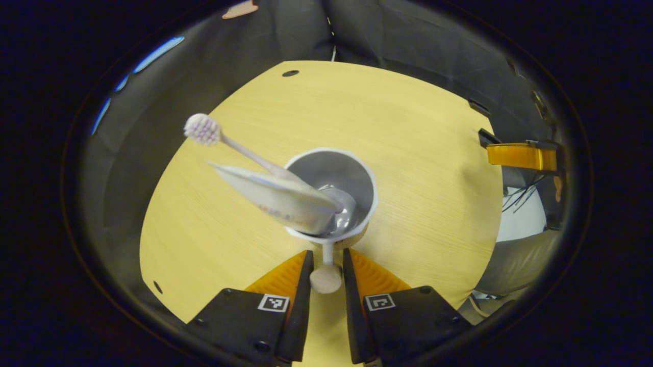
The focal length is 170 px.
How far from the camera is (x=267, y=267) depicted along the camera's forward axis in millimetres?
211

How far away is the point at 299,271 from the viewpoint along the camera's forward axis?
101mm

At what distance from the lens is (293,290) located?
75mm

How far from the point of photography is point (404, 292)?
59 millimetres

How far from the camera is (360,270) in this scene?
0.100 meters

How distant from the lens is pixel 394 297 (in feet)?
0.184

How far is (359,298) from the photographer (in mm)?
65

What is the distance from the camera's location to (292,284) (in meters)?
0.082
